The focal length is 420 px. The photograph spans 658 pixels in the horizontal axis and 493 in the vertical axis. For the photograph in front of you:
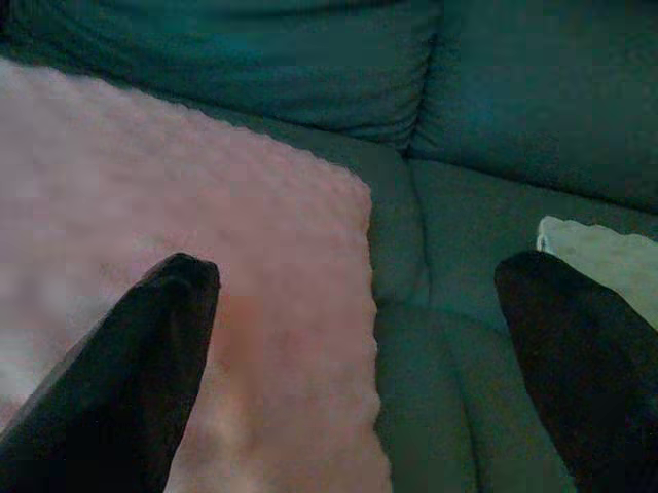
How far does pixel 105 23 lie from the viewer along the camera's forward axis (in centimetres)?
43.0

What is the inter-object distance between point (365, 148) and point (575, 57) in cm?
25.0

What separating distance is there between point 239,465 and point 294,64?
1.388 ft

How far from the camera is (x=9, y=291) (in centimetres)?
11.1

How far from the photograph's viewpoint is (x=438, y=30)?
471mm

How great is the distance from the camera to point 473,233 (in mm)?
376

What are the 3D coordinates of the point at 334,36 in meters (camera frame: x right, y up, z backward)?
(0.005, 0.223, -0.445)

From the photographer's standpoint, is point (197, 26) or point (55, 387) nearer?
point (55, 387)

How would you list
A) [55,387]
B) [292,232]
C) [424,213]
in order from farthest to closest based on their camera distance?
[424,213] > [292,232] > [55,387]

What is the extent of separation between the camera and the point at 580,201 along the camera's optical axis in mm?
489

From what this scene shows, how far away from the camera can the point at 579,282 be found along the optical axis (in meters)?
0.076

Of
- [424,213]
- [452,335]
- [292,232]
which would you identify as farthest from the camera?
[424,213]

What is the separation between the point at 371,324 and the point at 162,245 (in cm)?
10.1

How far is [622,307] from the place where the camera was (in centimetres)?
6.9

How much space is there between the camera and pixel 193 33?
17.02 inches

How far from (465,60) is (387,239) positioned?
0.271 m

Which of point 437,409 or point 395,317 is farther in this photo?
point 395,317

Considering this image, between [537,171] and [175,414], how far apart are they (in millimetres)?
515

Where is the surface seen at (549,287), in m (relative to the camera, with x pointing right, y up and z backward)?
(0.042, -0.009, -0.079)

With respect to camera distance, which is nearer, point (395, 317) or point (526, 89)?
point (395, 317)

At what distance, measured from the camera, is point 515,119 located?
0.472m

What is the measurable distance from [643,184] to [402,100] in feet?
0.978

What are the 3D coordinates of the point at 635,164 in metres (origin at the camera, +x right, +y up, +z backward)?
(0.351, 0.089, -0.473)
